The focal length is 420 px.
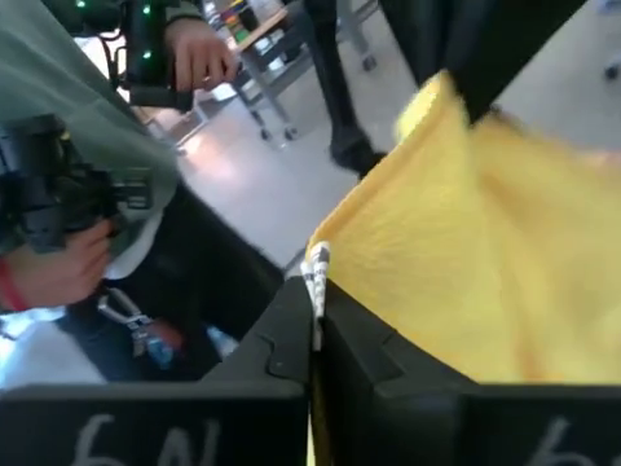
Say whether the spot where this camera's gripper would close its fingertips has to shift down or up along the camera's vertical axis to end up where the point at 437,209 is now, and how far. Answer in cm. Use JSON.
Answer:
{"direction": "up", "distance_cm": 2.5}

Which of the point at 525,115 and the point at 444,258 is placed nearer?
the point at 444,258

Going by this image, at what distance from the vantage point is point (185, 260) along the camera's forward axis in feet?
2.628

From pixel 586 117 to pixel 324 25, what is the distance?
60.92 inches

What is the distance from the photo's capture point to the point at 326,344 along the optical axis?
0.085m

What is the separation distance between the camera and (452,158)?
133mm

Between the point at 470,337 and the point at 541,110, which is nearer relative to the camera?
the point at 470,337

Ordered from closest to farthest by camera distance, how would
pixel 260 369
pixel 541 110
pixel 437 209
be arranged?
1. pixel 260 369
2. pixel 437 209
3. pixel 541 110

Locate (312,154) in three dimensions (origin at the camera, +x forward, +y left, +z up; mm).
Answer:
(3111, -6, 580)

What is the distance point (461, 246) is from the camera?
13.3 centimetres

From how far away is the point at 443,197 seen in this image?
0.421ft

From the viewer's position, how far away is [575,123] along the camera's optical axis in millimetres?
1807

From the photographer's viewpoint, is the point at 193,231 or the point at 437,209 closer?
the point at 437,209

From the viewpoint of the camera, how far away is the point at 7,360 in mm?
3262

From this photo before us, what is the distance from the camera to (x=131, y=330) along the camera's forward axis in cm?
75.6

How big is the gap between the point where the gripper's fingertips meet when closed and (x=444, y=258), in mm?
46

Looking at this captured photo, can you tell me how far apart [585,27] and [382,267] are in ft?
9.242

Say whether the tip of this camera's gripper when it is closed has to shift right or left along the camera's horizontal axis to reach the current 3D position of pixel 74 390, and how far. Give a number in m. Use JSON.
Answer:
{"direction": "left", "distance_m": 0.020}

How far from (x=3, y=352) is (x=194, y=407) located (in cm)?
440.2

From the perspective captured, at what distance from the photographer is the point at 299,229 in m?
2.458

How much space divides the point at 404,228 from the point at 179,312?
763 mm

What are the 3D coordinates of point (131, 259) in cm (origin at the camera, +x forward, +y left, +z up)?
(71.0, 31.7, -4.7)

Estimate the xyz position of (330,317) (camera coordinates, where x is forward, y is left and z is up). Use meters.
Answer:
(0.085, -0.004, -0.017)

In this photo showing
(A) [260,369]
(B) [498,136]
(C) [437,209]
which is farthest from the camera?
(B) [498,136]

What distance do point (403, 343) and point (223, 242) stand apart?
0.823 metres

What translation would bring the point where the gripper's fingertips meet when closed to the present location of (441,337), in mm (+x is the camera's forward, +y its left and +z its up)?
(25, -41, -14)
